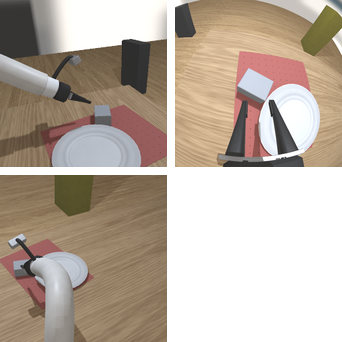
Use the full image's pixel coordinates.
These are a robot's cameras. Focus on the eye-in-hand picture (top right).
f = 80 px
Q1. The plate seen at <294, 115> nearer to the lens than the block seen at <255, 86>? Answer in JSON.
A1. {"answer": false}

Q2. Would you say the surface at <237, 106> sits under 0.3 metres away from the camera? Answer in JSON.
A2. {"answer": true}

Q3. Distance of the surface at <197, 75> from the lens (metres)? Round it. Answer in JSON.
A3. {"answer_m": 0.22}

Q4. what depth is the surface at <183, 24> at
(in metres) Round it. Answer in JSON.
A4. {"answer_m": 0.70}

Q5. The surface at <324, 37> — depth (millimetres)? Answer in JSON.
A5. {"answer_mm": 1034}

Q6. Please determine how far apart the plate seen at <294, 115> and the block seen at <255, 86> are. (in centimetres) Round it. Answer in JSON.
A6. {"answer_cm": 16}

